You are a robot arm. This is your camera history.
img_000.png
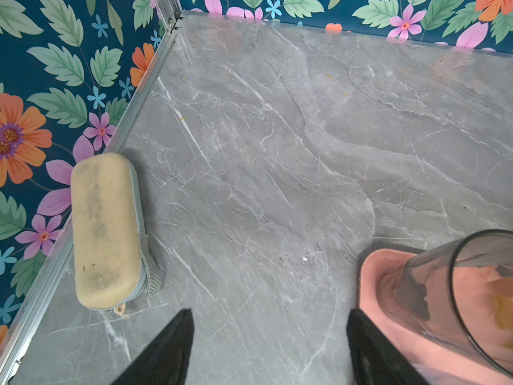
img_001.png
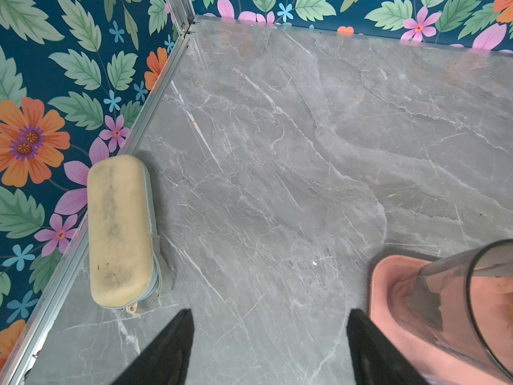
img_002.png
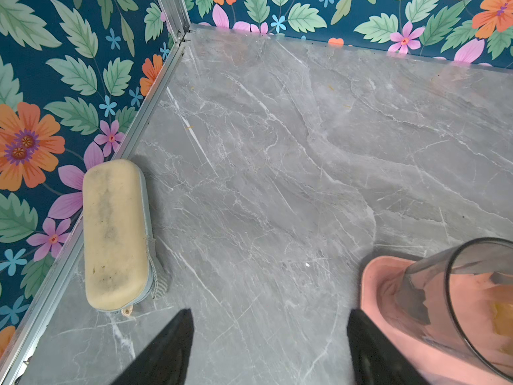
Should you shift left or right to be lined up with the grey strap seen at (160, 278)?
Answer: Pretty sure it's left.
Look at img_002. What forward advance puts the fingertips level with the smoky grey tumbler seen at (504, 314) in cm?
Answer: Roughly 6.2 centimeters.
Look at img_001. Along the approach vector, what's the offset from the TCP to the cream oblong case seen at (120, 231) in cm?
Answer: 15.6 centimeters in the pointing direction.
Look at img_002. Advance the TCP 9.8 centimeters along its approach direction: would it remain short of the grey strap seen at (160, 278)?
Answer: yes
